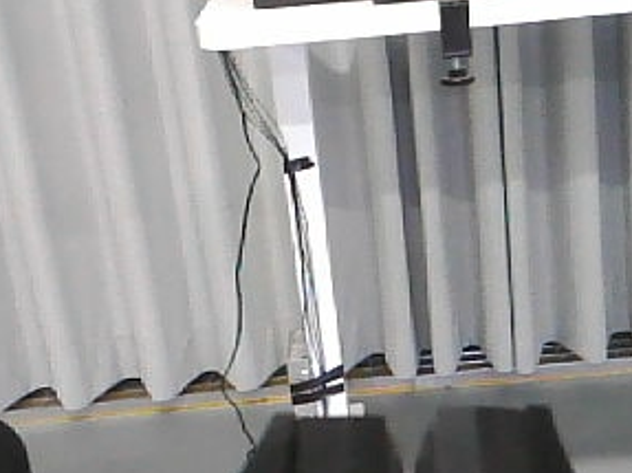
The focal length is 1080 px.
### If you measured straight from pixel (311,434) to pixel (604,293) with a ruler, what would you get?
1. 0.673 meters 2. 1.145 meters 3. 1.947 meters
3

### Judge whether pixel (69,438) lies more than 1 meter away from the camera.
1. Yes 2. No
1

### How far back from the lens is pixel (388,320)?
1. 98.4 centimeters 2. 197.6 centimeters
2

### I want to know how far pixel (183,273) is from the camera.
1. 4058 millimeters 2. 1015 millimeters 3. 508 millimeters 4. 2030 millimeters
4

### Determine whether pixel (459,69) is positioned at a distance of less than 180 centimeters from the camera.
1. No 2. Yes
2

